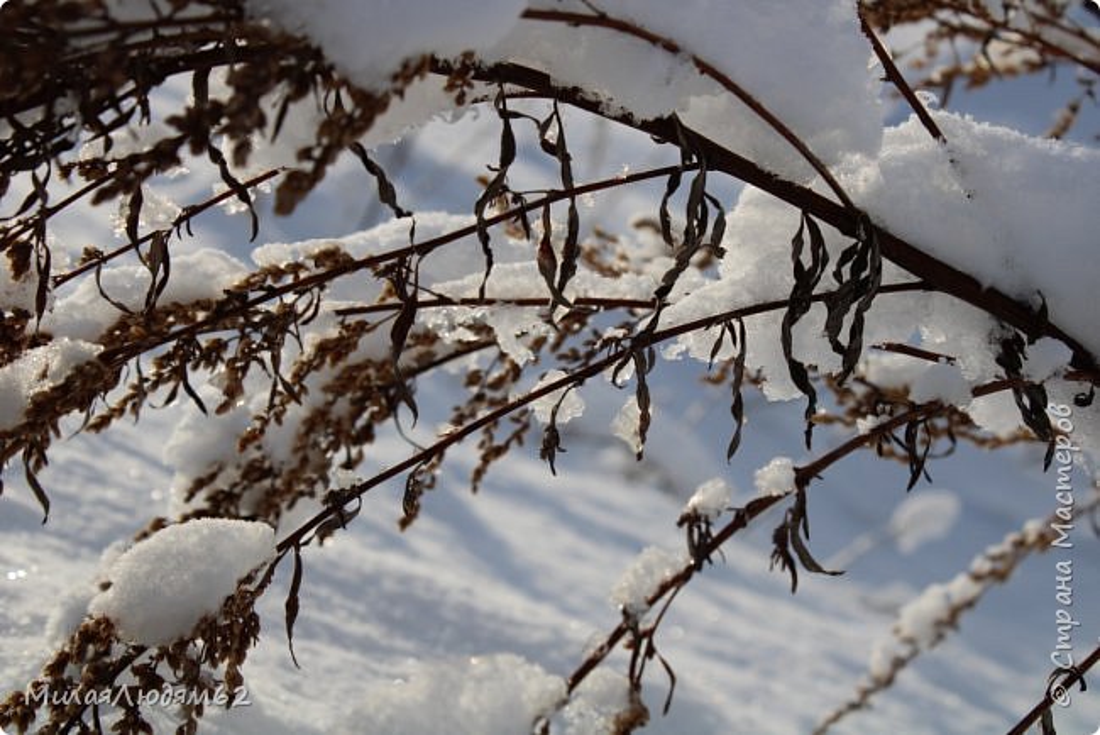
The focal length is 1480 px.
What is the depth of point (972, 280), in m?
0.41
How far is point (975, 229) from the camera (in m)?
0.41
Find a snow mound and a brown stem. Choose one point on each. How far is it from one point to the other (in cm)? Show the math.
Snow mound: at (180, 576), depth: about 41.5 cm
Brown stem: at (547, 390), depth: about 39.2 cm
Difference in the image plane: about 11.6 cm
Depth difference = 41.5 - 39.2 = 2.3 cm
Total distance = sqrt(difference in the image plane^2 + depth difference^2) = sqrt(11.6^2 + 2.3^2) = 11.8 cm
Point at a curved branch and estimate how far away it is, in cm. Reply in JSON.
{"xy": [704, 70], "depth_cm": 35.9}
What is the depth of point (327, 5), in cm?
31.5
